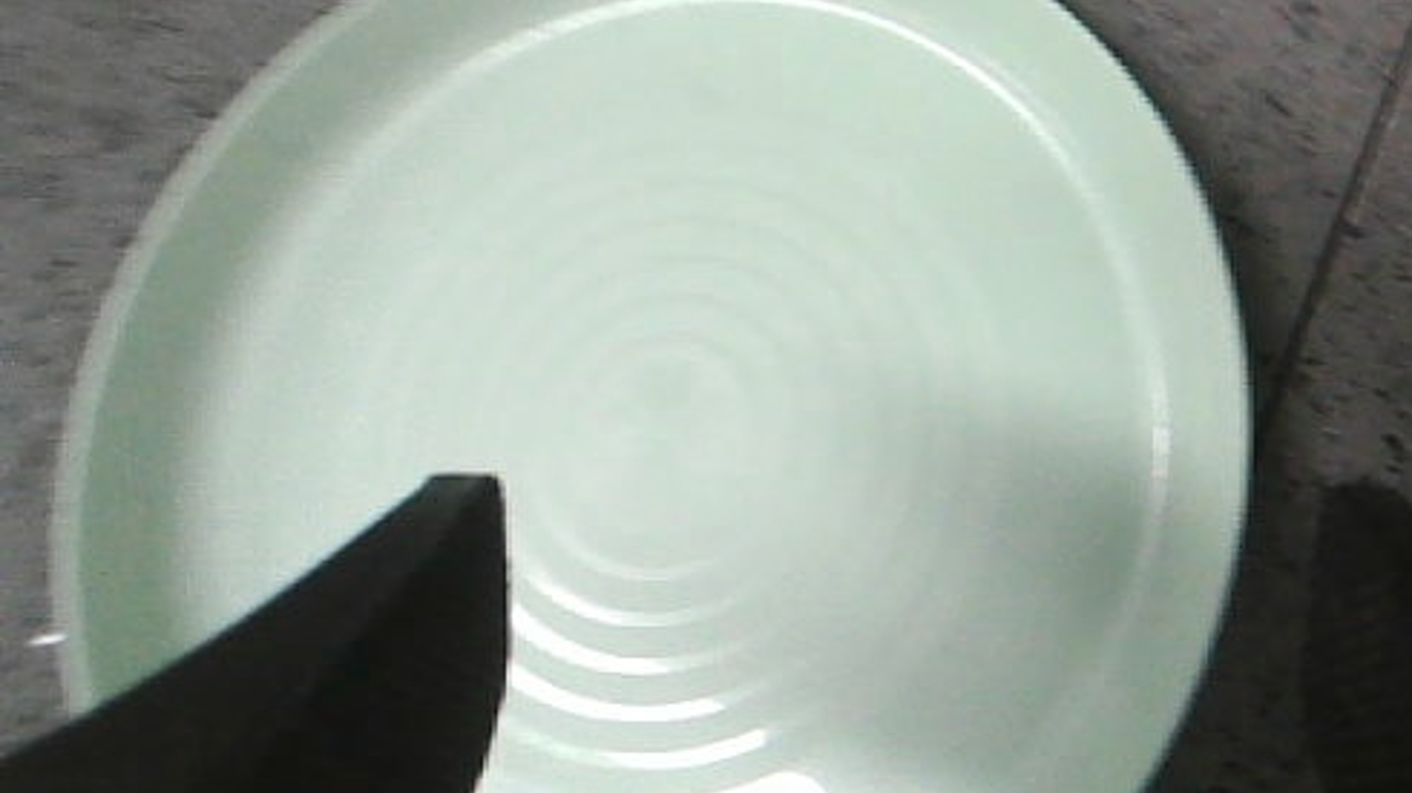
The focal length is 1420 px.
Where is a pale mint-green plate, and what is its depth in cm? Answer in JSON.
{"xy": [726, 216], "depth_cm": 24.6}
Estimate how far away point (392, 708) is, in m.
0.093
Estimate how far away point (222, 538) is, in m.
0.239
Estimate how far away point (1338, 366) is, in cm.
23.1
